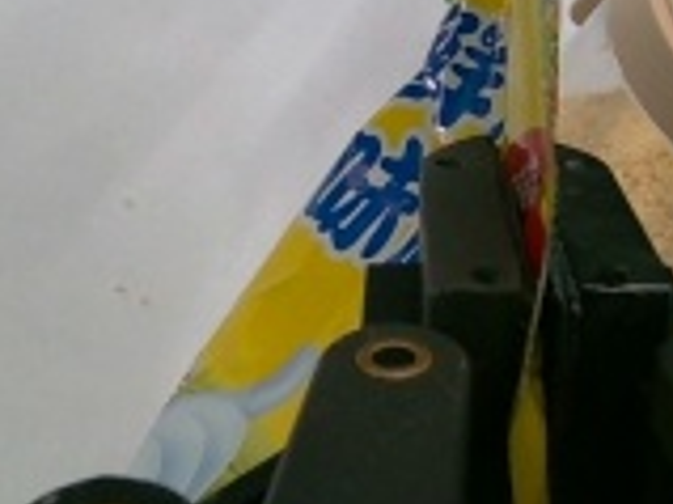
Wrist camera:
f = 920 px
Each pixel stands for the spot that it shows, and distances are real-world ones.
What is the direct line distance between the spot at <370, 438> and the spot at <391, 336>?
1.3cm
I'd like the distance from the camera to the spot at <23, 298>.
21.5cm
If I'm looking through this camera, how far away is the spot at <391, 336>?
7.8cm
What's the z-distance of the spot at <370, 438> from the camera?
6.6cm
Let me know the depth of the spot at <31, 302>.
21.5cm
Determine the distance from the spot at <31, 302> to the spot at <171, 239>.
3.7cm
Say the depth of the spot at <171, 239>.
23.5cm
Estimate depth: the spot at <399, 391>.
7.1cm
